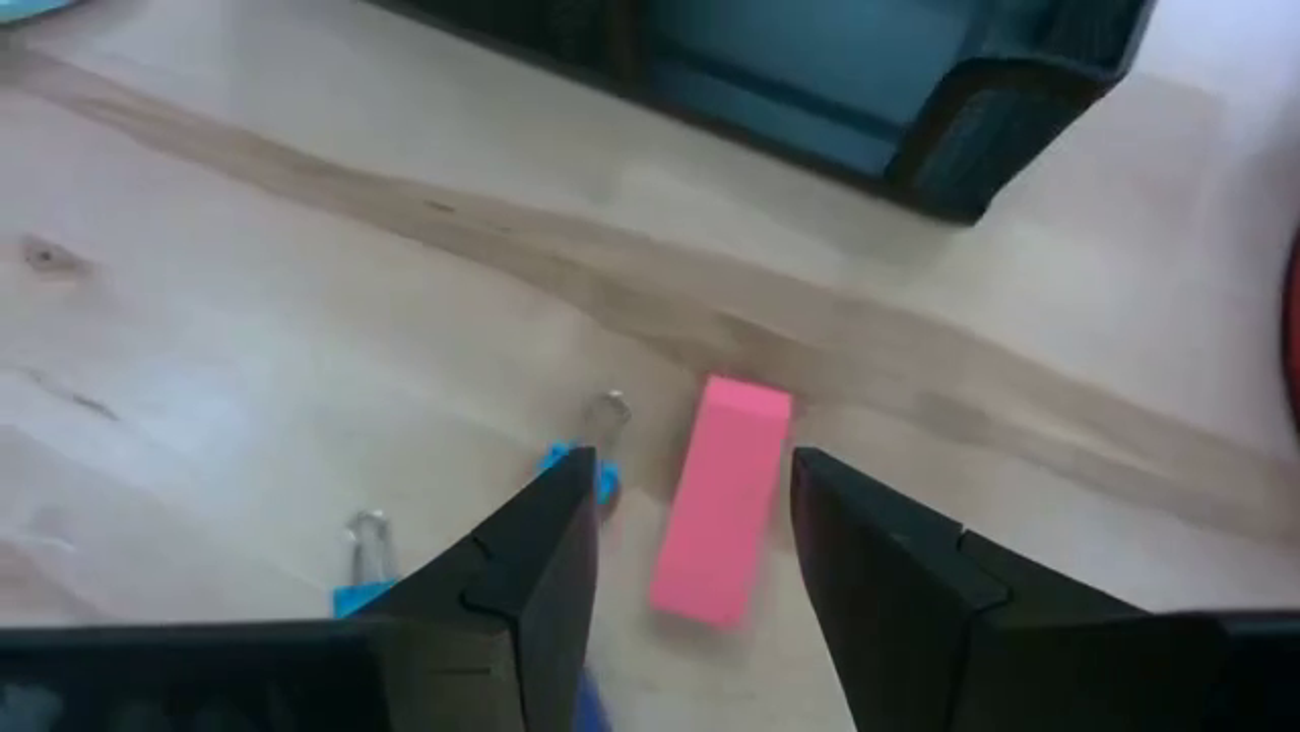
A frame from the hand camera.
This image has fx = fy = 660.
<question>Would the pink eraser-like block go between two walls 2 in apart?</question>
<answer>Yes</answer>
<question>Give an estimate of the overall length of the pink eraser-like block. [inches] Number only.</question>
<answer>1.9</answer>
